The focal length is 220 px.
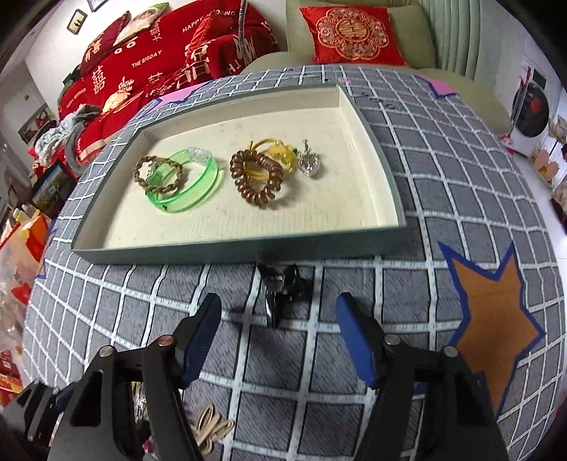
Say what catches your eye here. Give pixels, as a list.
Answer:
- clear crystal pendant (310, 163)

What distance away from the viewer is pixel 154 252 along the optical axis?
13.1cm

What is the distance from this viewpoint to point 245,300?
0.434 feet

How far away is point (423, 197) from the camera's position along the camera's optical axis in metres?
0.147

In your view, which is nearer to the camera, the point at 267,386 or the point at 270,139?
the point at 267,386

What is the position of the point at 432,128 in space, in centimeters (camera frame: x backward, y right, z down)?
(-19.3, 19.2, -14.1)

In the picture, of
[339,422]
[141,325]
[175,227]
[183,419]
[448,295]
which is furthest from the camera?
[175,227]

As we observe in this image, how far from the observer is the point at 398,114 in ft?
0.695

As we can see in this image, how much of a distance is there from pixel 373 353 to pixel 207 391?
0.102 m

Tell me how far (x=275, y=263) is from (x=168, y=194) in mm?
131

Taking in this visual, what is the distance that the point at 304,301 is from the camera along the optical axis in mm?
126

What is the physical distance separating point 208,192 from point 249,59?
823mm

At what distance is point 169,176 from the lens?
0.678ft

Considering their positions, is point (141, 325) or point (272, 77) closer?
point (141, 325)

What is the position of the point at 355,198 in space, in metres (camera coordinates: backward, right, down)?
(-0.155, 0.059, -0.033)

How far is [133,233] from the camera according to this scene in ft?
0.588

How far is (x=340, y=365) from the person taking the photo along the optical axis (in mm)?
104

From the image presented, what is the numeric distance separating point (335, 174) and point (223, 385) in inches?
6.88
